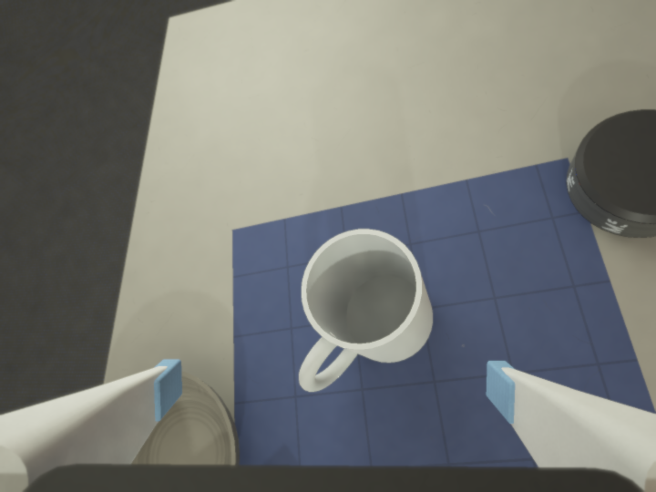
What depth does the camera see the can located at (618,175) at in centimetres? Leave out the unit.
28
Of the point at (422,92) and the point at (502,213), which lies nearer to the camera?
point at (502,213)
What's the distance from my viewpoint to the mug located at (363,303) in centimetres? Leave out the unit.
33
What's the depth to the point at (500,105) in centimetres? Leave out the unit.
36
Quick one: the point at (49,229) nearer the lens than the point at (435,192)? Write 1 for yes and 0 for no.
0
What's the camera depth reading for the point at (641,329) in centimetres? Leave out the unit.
28
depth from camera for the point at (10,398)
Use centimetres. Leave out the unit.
148
